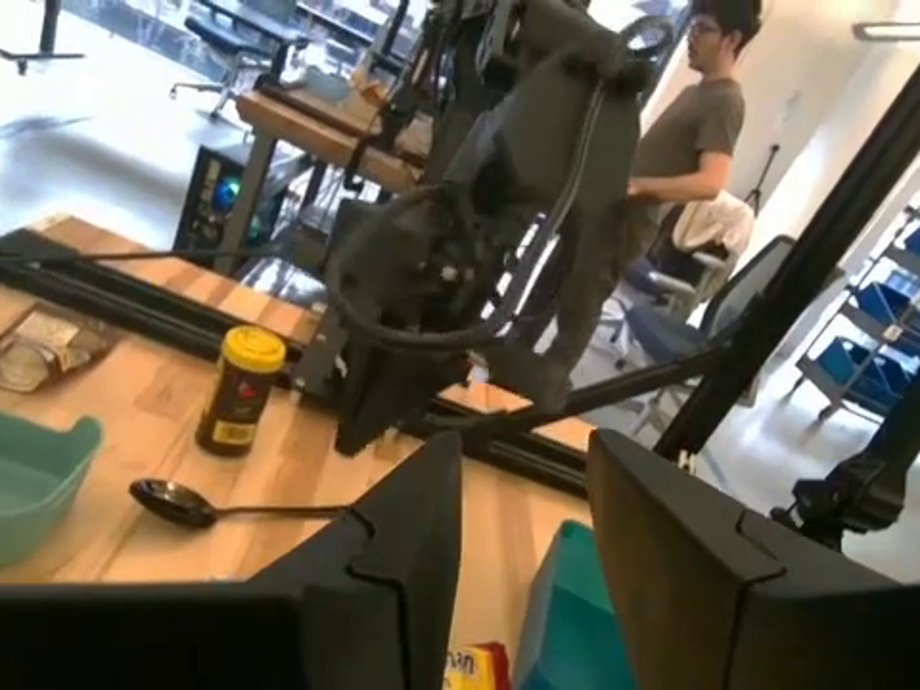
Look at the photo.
Passing an item from the spot of the red ramen packet located at column 476, row 658 to the spot of the yellow-lidded jar located at column 253, row 347, which image direction does it move: left or right?
left
A caption banner slides in from one edge of the photo. From which edge, top or bottom, must it come to cover the yellow-lidded jar located at column 253, row 347 before the red ramen packet located at column 476, row 658?
top
From the camera's view, which side of the yellow-lidded jar located at column 253, row 347 should I push, right or left, to slide it toward the red ramen packet located at column 476, row 658?
left
